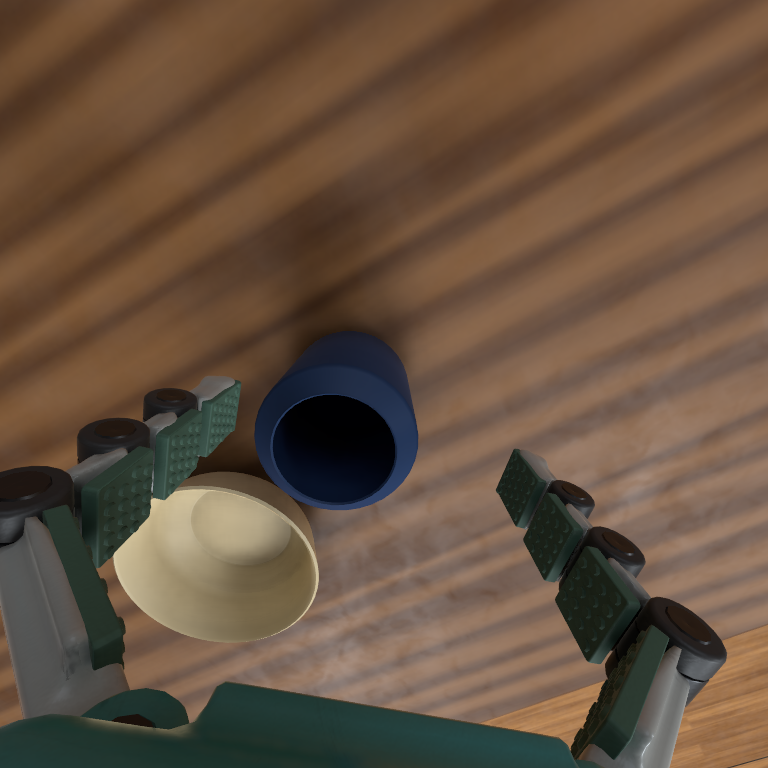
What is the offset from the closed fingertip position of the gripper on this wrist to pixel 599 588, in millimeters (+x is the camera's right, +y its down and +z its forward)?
(59, 30, -58)

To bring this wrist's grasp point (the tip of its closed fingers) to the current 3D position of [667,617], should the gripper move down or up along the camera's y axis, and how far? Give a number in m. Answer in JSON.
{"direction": "down", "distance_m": 0.030}

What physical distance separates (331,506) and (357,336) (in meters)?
0.10

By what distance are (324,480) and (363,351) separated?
0.256 feet

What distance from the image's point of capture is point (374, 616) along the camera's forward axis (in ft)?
1.06

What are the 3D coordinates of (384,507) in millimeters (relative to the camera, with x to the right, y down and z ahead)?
(0, 100, 283)

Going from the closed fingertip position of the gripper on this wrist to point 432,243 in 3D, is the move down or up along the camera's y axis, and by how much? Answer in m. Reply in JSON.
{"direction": "up", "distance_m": 0.111}

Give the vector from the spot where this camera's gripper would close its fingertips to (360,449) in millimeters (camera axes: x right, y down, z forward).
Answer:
(-12, 21, 87)

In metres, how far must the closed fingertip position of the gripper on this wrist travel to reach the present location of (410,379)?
0.10

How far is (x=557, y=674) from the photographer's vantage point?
351mm

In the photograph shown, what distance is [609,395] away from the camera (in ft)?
0.82

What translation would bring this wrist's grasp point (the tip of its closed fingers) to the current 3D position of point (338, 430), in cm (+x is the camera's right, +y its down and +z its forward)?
(-3.0, 1.1, 10.8)

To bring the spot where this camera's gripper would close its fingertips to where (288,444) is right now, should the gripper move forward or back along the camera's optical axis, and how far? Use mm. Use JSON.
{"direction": "forward", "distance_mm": 56}

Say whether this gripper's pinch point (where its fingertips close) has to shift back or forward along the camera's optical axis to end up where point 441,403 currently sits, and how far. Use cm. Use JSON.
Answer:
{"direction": "forward", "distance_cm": 10.5}

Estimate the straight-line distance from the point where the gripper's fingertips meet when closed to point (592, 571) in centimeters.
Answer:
8.5

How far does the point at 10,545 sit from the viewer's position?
62 millimetres

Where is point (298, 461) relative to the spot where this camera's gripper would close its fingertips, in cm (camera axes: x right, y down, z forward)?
(-4.6, 2.2, 5.4)

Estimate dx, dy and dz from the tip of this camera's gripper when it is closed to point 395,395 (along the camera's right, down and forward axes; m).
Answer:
(0.009, -0.018, 0.011)

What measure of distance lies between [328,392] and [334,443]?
0.10 metres

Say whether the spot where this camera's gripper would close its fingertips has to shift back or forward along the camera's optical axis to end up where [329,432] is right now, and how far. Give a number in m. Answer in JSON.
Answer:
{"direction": "forward", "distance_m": 0.104}
